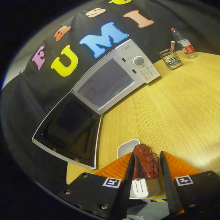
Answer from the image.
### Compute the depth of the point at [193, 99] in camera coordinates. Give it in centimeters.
18 centimeters.

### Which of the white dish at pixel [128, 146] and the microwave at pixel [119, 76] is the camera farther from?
The microwave.

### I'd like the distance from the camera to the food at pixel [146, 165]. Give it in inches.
4 inches.

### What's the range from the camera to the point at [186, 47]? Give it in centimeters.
27 centimeters.

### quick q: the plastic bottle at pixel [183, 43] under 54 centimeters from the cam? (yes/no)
Yes.

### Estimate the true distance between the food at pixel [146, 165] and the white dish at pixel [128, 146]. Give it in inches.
4 inches.

